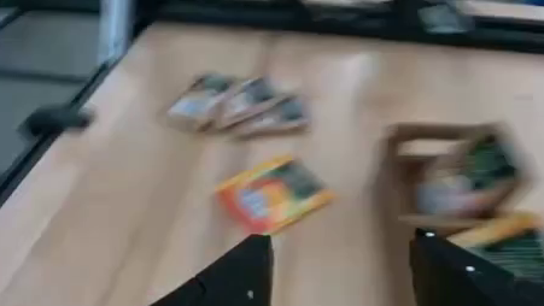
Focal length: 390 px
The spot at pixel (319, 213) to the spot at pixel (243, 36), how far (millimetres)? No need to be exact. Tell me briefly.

approx 317 mm

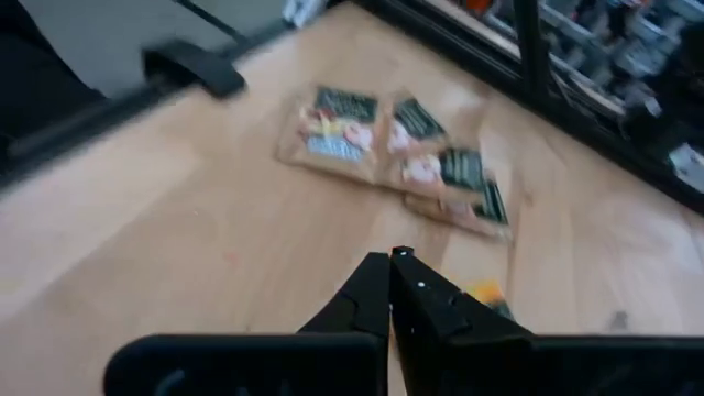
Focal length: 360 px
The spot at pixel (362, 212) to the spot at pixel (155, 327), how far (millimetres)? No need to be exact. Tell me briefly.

approx 117 mm

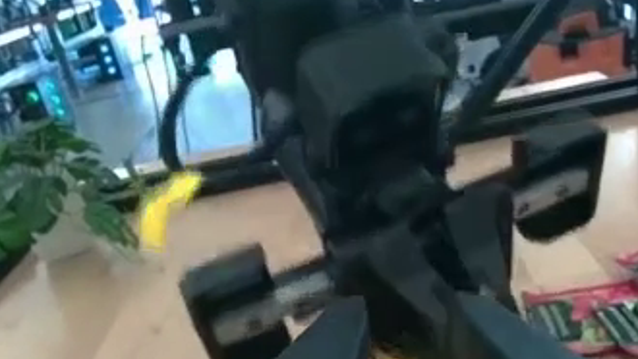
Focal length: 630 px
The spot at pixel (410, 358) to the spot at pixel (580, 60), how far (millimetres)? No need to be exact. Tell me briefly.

approx 2722 mm

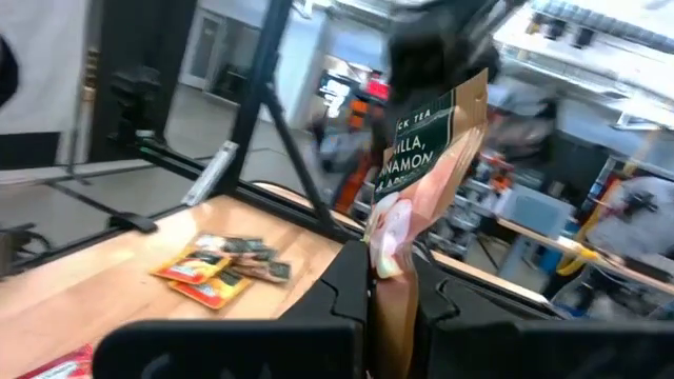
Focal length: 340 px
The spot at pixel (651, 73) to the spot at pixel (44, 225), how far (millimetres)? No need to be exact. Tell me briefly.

approx 5142 mm

